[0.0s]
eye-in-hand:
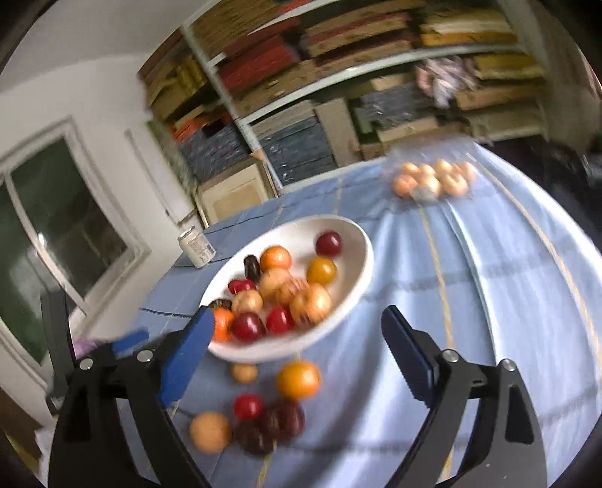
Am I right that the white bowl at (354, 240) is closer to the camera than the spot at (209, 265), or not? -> Yes
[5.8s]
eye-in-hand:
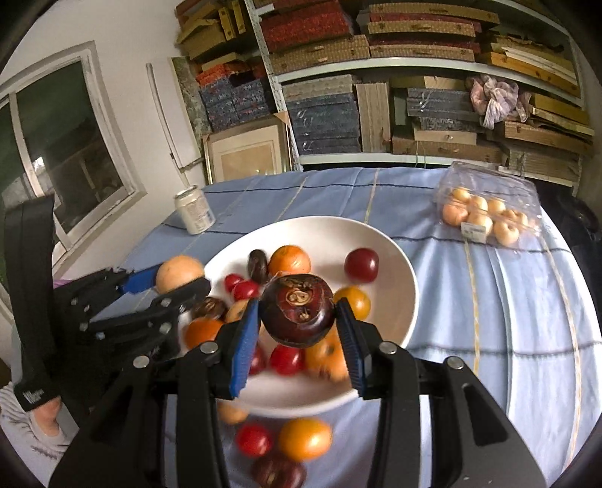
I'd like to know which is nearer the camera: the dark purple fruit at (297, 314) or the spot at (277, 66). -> The dark purple fruit at (297, 314)
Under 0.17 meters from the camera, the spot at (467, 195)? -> No
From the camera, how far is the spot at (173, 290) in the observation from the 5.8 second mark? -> 0.15 meters
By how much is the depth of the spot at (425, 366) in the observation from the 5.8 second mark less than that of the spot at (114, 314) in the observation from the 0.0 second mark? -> 0.88 meters
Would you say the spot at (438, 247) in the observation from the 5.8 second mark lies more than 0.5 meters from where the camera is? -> No
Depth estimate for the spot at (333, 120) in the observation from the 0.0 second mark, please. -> 1.13 meters
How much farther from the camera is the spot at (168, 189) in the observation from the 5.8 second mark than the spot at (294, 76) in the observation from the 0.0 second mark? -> 0.32 meters
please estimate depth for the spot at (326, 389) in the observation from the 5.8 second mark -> 0.16 meters
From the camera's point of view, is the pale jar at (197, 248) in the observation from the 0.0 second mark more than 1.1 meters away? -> No
